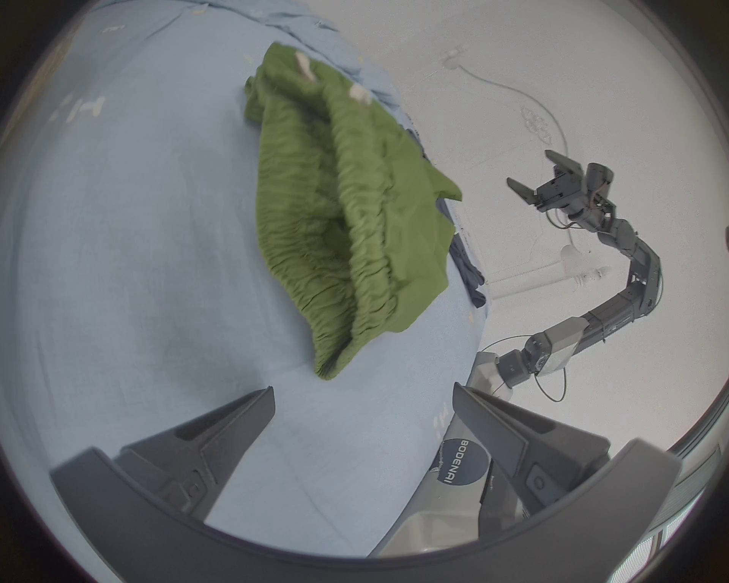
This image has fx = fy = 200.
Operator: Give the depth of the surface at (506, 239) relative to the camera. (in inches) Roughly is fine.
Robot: 29 inches
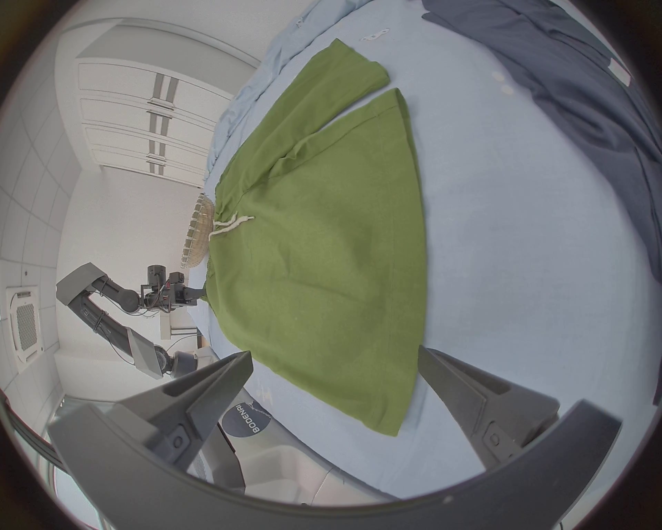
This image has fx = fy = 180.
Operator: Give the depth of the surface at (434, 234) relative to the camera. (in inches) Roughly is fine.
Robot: 4 inches
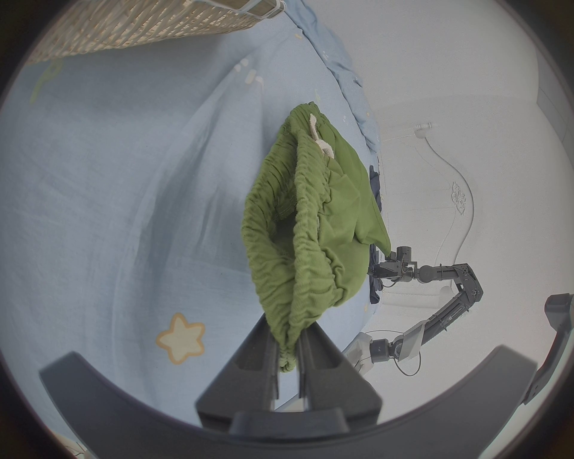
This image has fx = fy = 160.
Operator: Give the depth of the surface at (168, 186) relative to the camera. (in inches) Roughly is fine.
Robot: 3 inches
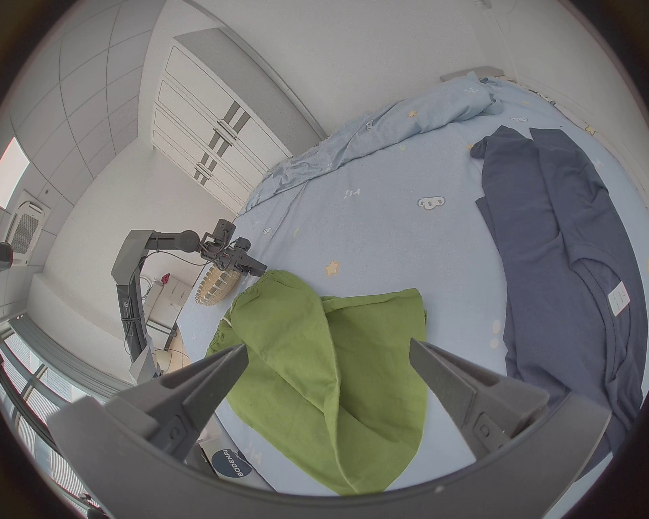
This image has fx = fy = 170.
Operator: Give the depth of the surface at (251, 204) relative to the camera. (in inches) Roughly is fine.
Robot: 46 inches
